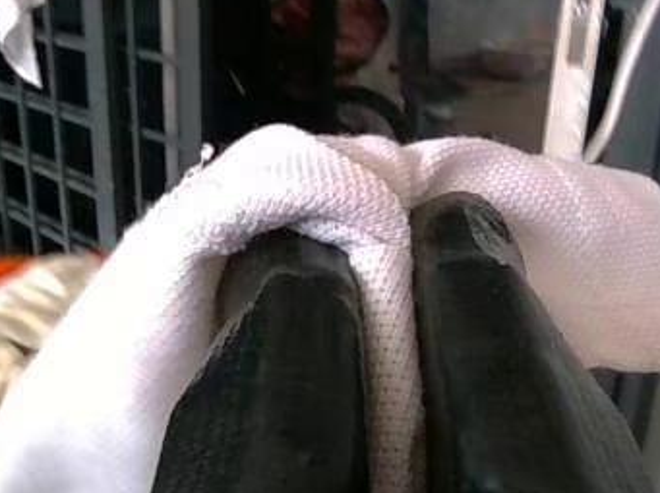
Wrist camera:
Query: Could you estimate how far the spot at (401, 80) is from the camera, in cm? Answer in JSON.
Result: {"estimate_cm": 110.7}
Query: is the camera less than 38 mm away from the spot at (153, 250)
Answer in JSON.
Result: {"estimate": false}
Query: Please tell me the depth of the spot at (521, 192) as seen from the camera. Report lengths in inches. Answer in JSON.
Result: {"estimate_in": 4.1}
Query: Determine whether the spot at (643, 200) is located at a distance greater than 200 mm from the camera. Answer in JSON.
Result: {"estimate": false}
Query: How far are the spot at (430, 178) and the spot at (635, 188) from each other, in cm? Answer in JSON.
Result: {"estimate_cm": 3.9}
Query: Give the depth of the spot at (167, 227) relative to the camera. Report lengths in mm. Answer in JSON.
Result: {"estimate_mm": 84}
